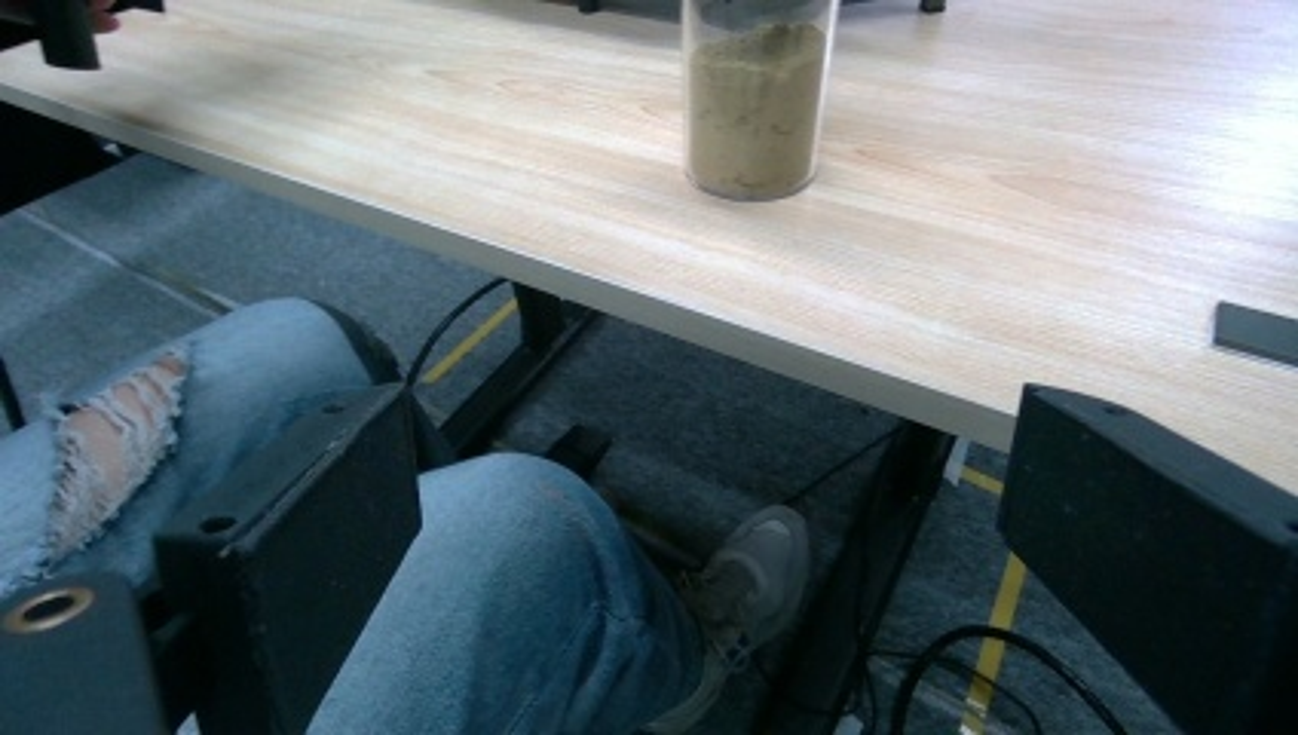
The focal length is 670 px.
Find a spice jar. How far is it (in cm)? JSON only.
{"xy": [760, 41], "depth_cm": 21.4}
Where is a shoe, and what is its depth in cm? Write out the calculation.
Pixel: (745, 589)
Edges: (679, 581), (752, 652)
Apparent span = √((752 - 679)² + (652 - 581)²) = 102 px
Real span ≈ 8.5 cm
Depth = focal length × real span / apparent span = 670 × 8.5 / 102 = 55.8 cm
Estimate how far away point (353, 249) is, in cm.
110.1
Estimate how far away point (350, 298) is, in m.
1.015
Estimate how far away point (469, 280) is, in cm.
102.5
